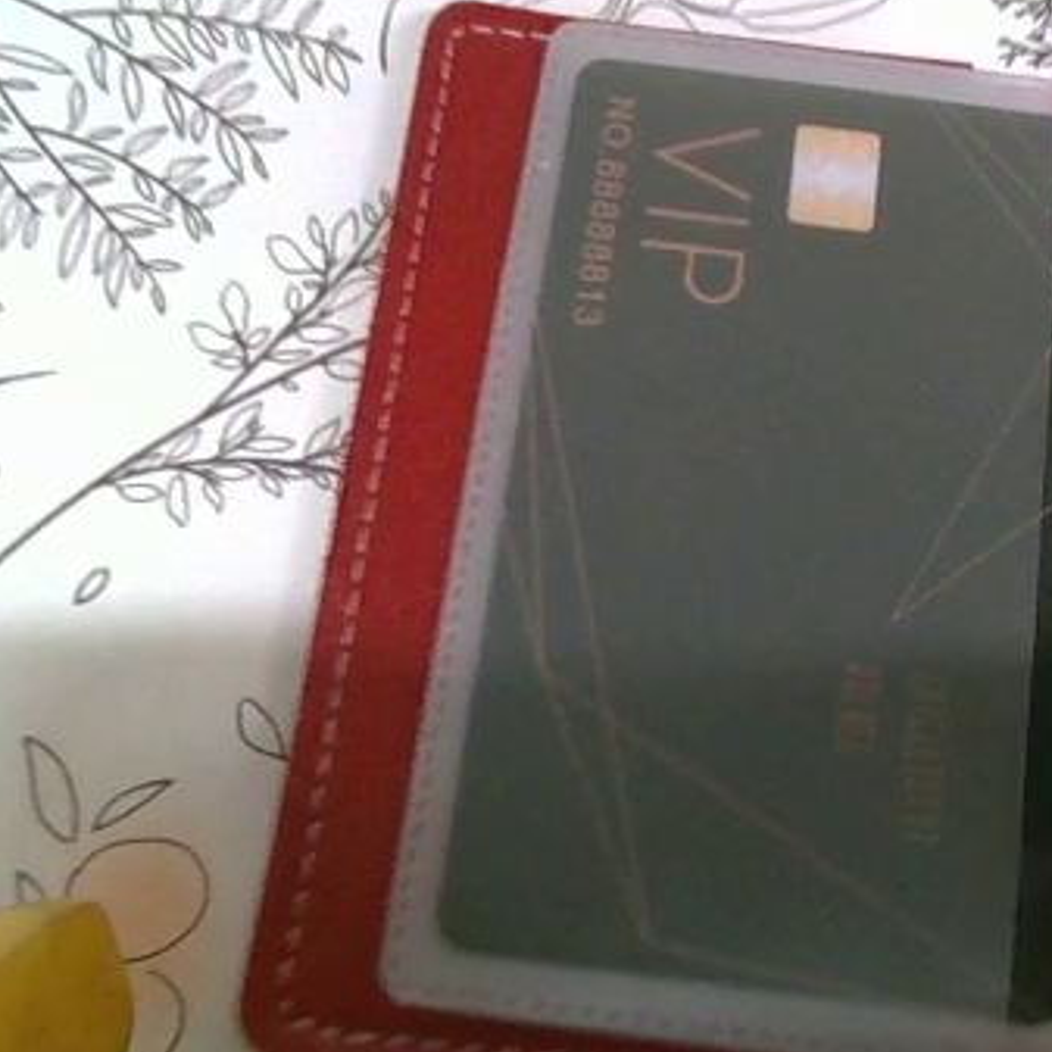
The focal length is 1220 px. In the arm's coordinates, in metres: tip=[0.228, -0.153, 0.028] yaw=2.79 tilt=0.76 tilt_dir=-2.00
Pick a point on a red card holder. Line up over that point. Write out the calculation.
Red card holder: pixel (319, 1009)
Spot straight below the gripper: (716, 944)
Error right in the picture ≈ -0.034 m
Error up in the picture ≈ -0.006 m
Picture right, in the arm's axes = (cos(yaw), sin(yaw)) = (cos(2.79), sin(2.79)) = (-0.939, 0.344)
Picture up, in the arm's axes = (-sin(yaw), cos(yaw)) = (-0.344, -0.939)
Move = error right × picture right + error up × picture up = -0.034 × (-0.939, 0.344) + (-0.006) × (-0.344, -0.939) = (0.034, -0.006) m
Goal = tip + move = (0.228, -0.153) + (0.034, -0.006) = (0.262, -0.159) m
Length of the move = √(0.034² + (-0.006)²) = 0.035 m
Lined up already (within 0.02 m)? 0.035 ≥ 0.02, so no
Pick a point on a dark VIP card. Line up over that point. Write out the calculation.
Dark VIP card: pixel (785, 691)
Spot straight below the gripper: (716, 944)
Error right in the picture ≈ 0.006 m
Error up in the picture ≈ 0.020 m
Picture right, in the arm's axes = (cos(yaw), sin(yaw)) = (cos(2.79), sin(2.79)) = (-0.939, 0.344)
Picture up, in the arm's axes = (-sin(yaw), cos(yaw)) = (-0.344, -0.939)
Move = error right × picture right + error up × picture up = 0.006 × (-0.939, 0.344) + 0.020 × (-0.344, -0.939) = (-0.013, -0.017) m
Goal = tip + move = (0.228, -0.153) + (-0.013, -0.017) = (0.215, -0.170) m
Length of the move = √((-0.013)² + (-0.017)²) = 0.021 m
Lined up already (within 0.02 m)? 0.021 ≥ 0.02, so no
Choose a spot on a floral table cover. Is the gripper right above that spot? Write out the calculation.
Floral table cover: pixel (54, 26)
Spot straight below the gripper: (716, 944)
Error right in the picture ≈ -0.071 m
Error up in the picture ≈ 0.095 m
Picture right, in the arm's axes = (cos(yaw), sin(yaw)) = (cos(2.79), sin(2.79)) = (-0.939, 0.344)
Picture up, in the arm's axes = (-sin(yaw), cos(yaw)) = (-0.344, -0.939)
Move = error right × picture right + error up × picture up = -0.071 × (-0.939, 0.344) + 0.095 × (-0.344, -0.939) = (0.034, -0.114) m
Goal = tip + move = (0.228, -0.153) + (0.034, -0.114) = (0.262, -0.267) m
Length of the move = √(0.034² + (-0.114)²) = 0.119 m
Lined up (within 0.02 m)? 0.119 ≥ 0.02, so no
